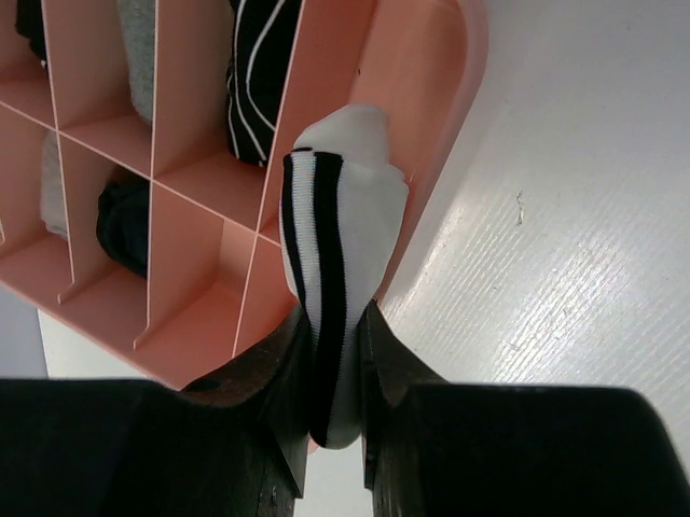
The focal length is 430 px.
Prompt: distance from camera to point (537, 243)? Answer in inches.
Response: 8.3

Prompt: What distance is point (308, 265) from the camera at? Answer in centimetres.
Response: 11.2

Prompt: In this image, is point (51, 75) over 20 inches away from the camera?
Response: no

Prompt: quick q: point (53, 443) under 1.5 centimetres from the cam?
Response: no

